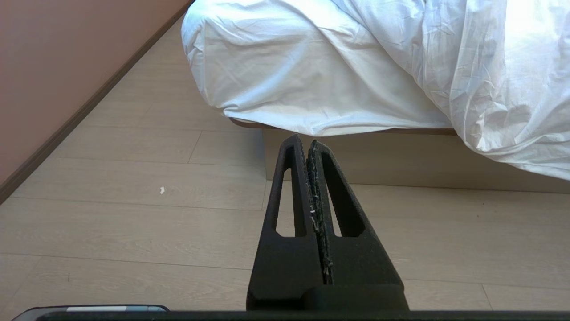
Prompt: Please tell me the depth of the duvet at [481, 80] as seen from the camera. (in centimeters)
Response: Depth: 51.2 cm.

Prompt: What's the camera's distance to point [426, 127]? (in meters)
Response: I'd say 0.698 m.

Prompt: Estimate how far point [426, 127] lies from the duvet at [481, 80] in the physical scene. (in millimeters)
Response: Somewhere around 196 mm.

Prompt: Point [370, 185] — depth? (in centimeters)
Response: About 98.6 cm from the camera.

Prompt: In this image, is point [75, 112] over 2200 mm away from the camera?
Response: Nope.

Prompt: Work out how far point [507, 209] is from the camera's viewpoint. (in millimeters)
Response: 920 mm or so.

